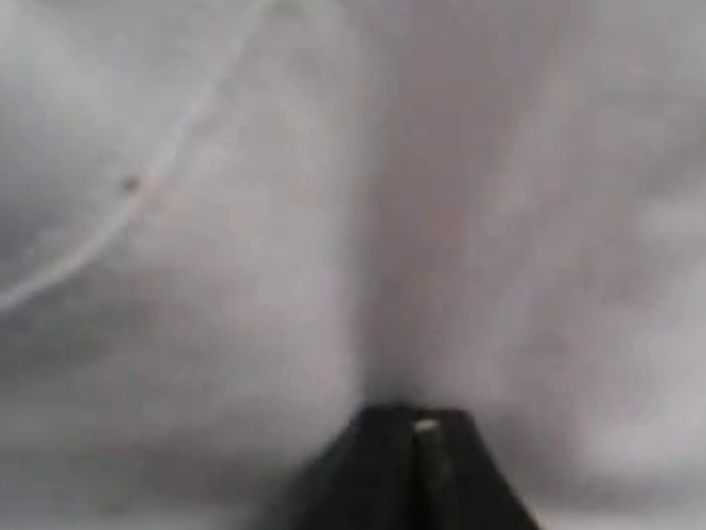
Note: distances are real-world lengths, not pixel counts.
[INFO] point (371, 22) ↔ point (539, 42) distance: 2.1 cm
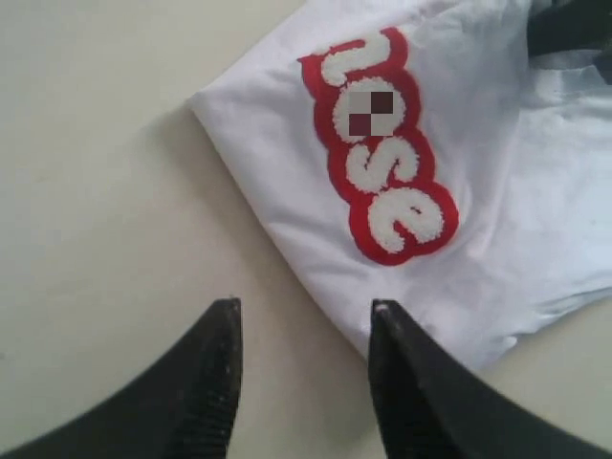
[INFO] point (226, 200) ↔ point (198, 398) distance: 23.5 cm
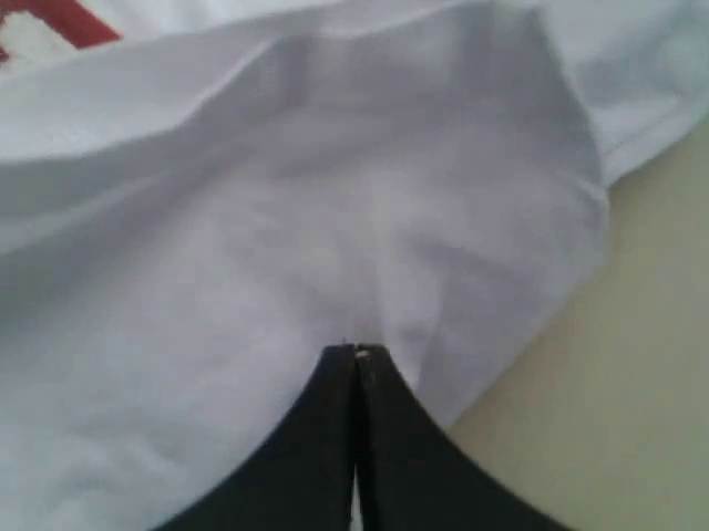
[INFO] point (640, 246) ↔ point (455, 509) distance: 12.7 cm
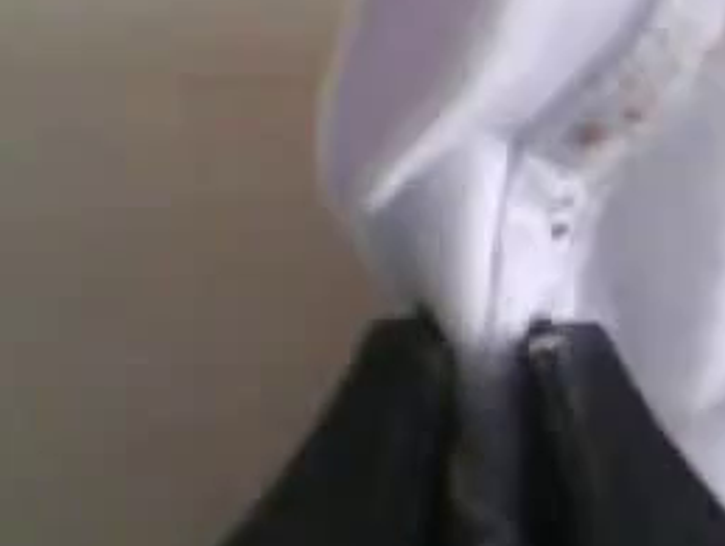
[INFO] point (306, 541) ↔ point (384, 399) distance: 2.0 cm
